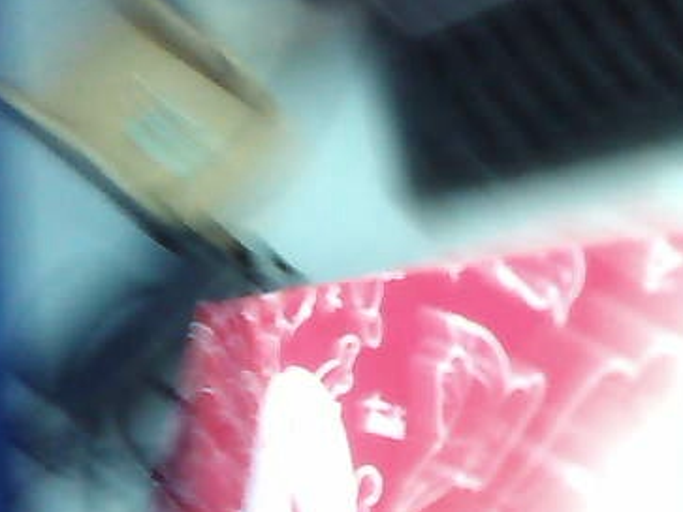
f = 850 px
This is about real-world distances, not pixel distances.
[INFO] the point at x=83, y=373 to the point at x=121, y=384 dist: 23 millimetres
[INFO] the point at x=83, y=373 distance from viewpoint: 420 millimetres
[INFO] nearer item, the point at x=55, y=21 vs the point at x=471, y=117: The point at x=471, y=117
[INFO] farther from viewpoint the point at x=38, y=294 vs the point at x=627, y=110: The point at x=38, y=294
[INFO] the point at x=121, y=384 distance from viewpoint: 437 millimetres
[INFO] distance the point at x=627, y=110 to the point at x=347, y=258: 162 millimetres
